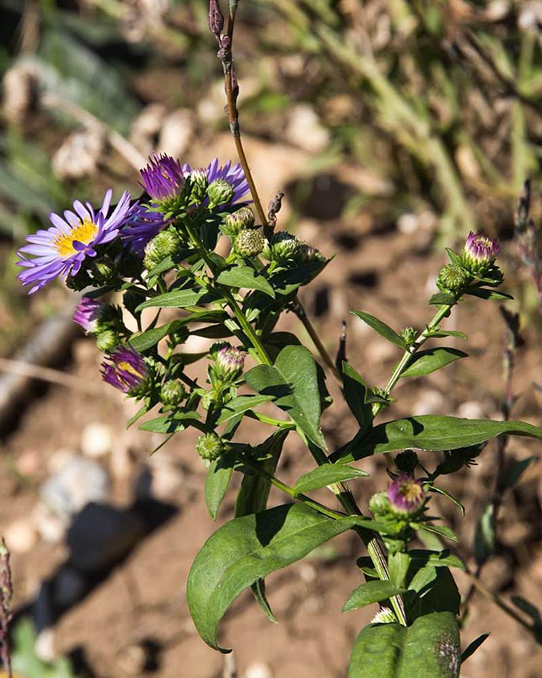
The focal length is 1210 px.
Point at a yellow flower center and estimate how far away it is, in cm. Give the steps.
Position in the image: (74, 235)
Edges: (57, 250), (95, 224)
Size in the image = √((95 - 57)² + (250 - 224)²) = 46 px
Real size ≈ 1.2 cm
Distance = focal length × real size / size in the image = 1210 × 1.2 / 46 = 31.6 cm
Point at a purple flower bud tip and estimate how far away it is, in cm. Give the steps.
Position in the image: (126, 371)
Edges: (110, 353), (143, 390)
Size in the image = √((143 - 110)² + (390 - 353)²) = 50 px
Real size ≈ 1.2 cm
Distance = focal length × real size / size in the image = 1210 × 1.2 / 50 = 29.0 cm
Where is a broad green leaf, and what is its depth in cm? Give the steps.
Position in the image: (251, 558)
Edges: (189, 604), (316, 512)
Size in the image = √((316 - 189)² + (604 - 512)²) = 157 px
Real size ≈ 3.7 cm
Distance = focal length × real size / size in the image = 1210 × 3.7 / 157 = 28.5 cm
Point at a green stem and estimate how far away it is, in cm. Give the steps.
Position in the image: (411, 354)
Edges: (372, 415), (446, 304)
Size in the image = √((446 - 372)² + (415 - 304)²) = 133 px
Real size ≈ 3.3 cm
Distance = focal length × real size / size in the image = 1210 × 3.3 / 133 = 30.0 cm
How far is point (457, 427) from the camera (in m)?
0.287
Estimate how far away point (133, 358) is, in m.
0.290
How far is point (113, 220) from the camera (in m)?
0.299
